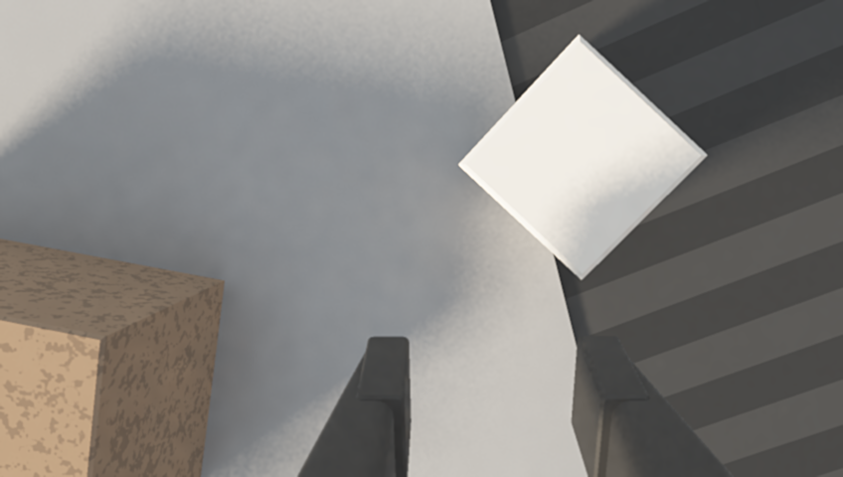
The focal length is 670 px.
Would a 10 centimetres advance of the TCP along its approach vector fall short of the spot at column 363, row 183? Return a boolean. False
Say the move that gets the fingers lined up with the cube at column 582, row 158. Right by 2.0 centimetres and up by 3.7 centimetres
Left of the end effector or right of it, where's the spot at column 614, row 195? Right
